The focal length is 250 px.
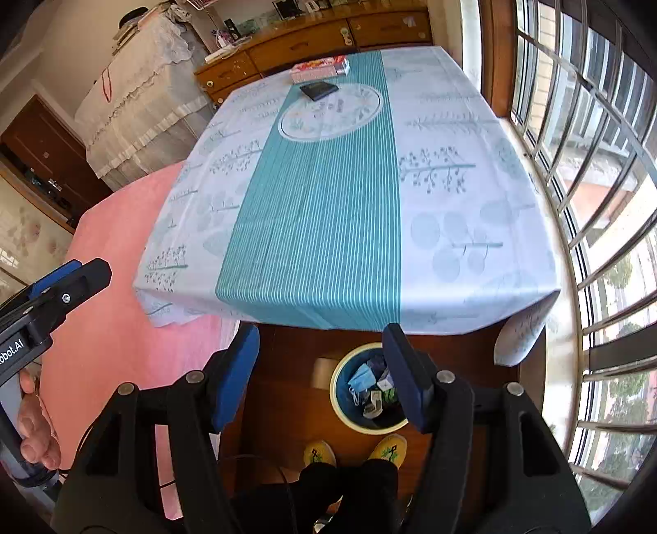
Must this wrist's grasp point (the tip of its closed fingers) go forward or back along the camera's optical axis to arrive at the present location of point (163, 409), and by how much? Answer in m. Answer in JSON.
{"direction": "back", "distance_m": 0.071}

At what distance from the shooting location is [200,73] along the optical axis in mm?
992

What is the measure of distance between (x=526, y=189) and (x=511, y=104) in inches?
31.78

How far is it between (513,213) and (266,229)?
32.3cm

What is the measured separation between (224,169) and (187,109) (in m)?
1.13

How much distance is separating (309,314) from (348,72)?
55.1cm

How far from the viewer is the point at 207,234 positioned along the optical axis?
0.38m

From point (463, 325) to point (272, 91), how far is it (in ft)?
2.19

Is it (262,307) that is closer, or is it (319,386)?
(262,307)

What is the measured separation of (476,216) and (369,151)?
178 mm

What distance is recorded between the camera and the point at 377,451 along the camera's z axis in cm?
63.8

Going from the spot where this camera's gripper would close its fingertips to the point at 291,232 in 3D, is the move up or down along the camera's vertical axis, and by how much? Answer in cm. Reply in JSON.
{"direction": "up", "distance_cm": 6.8}

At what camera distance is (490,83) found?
1.988 feet

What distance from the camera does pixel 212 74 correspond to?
3.296 ft

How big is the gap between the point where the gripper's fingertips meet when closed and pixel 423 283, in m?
0.15

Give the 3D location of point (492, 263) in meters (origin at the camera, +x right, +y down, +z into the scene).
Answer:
(0.184, 0.007, 0.226)

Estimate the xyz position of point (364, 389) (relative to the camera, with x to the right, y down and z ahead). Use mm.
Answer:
(128, 387, 660)

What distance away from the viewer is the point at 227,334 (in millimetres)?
666

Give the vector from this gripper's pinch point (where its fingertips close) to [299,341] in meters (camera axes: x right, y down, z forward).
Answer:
(-0.085, 0.299, 0.835)

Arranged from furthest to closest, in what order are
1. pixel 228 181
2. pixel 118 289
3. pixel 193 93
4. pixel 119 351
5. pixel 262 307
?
1. pixel 193 93
2. pixel 118 289
3. pixel 119 351
4. pixel 228 181
5. pixel 262 307

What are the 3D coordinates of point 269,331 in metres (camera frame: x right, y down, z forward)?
(-0.212, 0.312, 1.010)

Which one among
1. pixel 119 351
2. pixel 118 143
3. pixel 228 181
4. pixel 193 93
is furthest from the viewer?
pixel 118 143

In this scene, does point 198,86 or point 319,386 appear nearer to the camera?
point 319,386

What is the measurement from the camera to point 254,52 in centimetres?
89.4

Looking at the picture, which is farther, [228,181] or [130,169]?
[130,169]

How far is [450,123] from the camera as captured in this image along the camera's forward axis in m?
0.32

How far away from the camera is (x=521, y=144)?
2.092 feet
